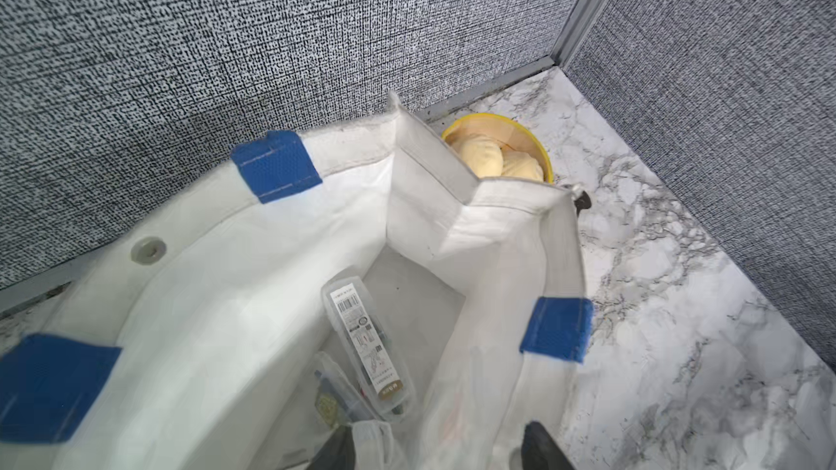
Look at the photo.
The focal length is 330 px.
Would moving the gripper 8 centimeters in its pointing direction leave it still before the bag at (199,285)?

Yes.

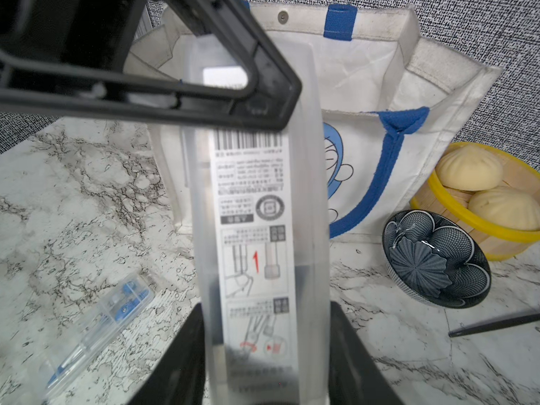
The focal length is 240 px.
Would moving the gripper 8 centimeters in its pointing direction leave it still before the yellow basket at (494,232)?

Yes.

